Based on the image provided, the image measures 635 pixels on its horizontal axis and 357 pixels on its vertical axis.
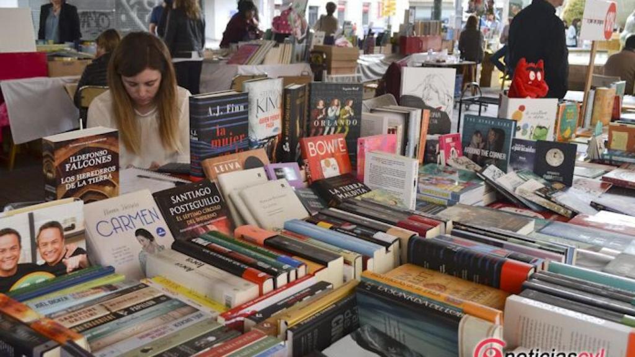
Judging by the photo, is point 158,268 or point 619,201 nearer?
point 158,268

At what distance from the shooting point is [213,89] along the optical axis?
20.6 ft

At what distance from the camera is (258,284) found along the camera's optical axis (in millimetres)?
1199

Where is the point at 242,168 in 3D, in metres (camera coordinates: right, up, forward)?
(-0.24, 0.03, 1.96)

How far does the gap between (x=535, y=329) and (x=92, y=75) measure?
14.2 feet

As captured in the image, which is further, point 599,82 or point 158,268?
point 599,82

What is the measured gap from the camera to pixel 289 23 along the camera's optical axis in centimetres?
639

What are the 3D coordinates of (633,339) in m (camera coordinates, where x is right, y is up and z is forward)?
(0.53, -0.27, 1.02)

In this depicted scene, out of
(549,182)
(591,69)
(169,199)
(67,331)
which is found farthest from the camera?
(591,69)

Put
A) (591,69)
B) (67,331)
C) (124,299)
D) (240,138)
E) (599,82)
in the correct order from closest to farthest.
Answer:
(67,331) → (124,299) → (240,138) → (591,69) → (599,82)

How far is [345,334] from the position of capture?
1.20 m

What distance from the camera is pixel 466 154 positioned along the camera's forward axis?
2.71 m

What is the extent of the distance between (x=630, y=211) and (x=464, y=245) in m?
1.16

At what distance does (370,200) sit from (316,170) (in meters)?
0.41

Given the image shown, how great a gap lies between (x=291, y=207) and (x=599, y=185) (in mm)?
1574

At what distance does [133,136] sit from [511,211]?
62.1 inches

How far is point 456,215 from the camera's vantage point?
2004 millimetres

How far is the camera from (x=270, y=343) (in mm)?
1012

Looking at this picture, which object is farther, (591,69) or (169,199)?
(591,69)

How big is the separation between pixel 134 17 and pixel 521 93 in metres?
7.43

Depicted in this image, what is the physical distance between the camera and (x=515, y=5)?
45.9ft

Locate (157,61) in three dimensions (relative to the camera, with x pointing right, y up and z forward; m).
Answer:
(-0.67, 0.49, 2.54)

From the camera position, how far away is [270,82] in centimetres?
217
